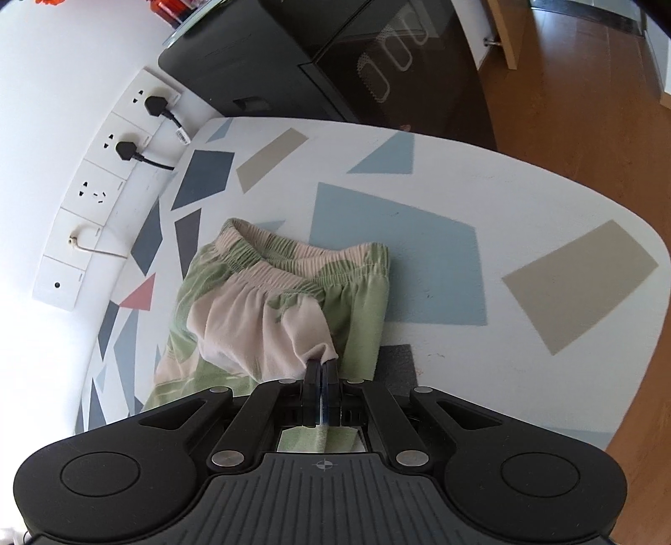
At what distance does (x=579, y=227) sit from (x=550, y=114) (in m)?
1.113

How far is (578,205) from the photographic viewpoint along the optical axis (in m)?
0.126

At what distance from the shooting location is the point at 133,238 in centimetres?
47.2

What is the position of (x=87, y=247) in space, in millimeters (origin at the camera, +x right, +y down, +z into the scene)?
(-389, -72, 418)

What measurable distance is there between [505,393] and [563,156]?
1.028m

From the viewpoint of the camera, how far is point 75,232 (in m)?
0.393

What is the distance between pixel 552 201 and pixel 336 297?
0.141 metres

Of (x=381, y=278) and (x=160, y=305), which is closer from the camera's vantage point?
(x=381, y=278)

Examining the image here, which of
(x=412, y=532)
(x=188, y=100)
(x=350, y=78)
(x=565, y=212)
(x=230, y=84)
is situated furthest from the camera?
(x=188, y=100)

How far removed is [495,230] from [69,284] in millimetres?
594

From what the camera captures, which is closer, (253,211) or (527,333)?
(527,333)

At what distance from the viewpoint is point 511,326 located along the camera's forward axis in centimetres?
13.7

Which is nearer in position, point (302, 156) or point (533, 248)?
point (533, 248)

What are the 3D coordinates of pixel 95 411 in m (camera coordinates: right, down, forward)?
(-0.396, 0.213, 0.420)

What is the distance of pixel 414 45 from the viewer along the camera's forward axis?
28.1 centimetres

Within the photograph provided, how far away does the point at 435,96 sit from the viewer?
13.72 inches

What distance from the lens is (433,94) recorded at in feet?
1.127

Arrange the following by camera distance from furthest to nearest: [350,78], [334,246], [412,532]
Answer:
[350,78] → [334,246] → [412,532]

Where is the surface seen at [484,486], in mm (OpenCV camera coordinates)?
(30, 36, 44)

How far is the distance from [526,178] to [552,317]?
83 mm

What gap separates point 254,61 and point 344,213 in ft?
0.627

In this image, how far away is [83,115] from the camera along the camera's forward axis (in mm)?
320

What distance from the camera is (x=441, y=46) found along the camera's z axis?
1.020 feet
